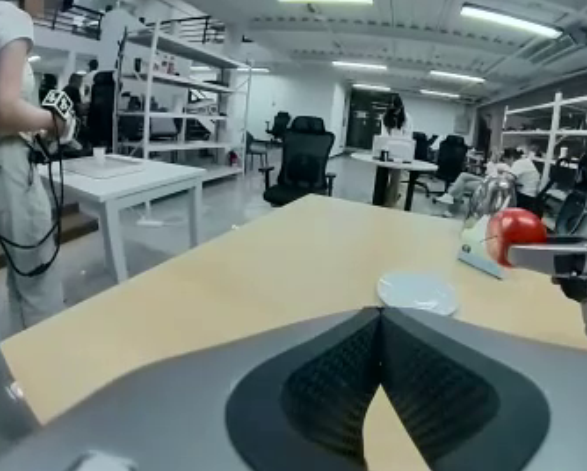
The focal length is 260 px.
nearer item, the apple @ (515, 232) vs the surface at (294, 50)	The apple @ (515, 232)
